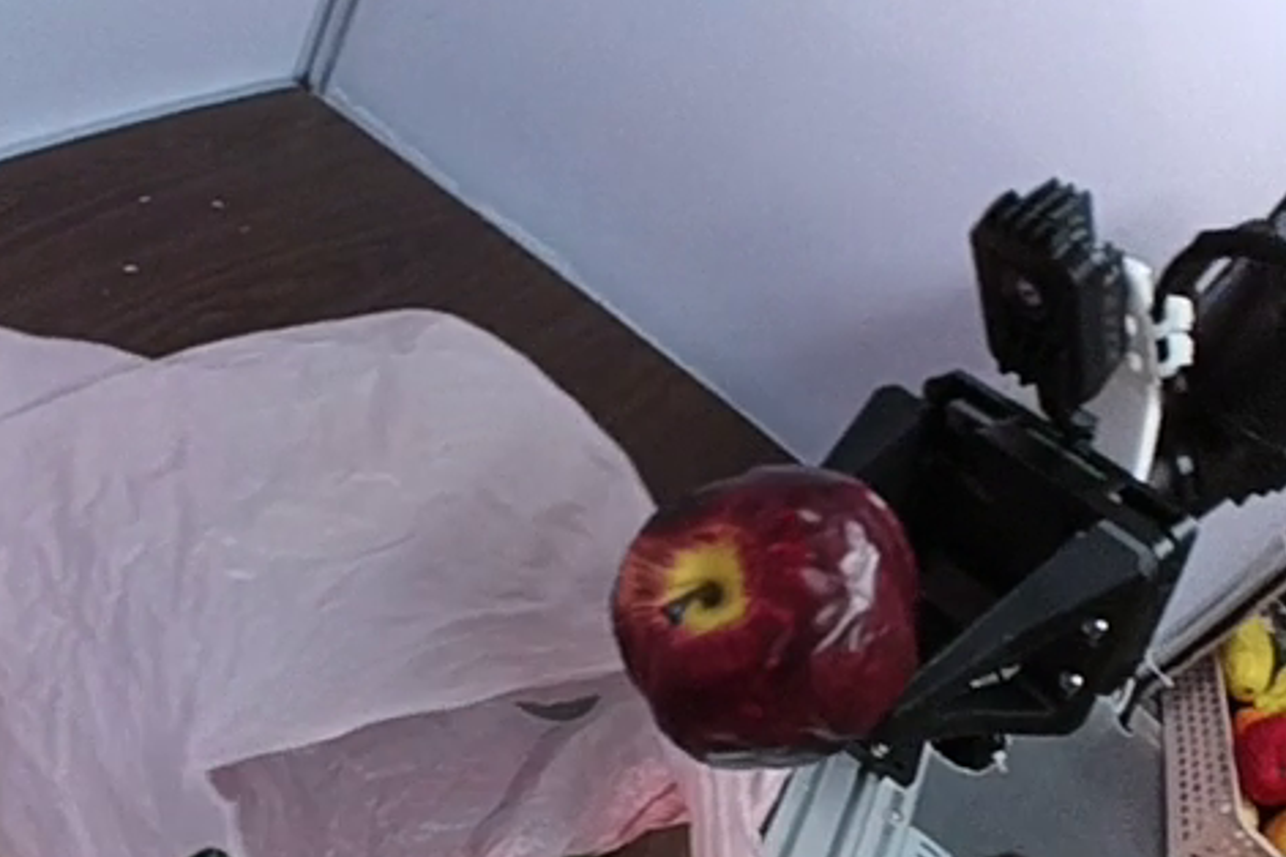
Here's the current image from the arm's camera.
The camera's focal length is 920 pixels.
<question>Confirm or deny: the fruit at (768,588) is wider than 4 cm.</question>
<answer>yes</answer>
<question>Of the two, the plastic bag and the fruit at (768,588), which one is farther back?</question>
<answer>the plastic bag</answer>
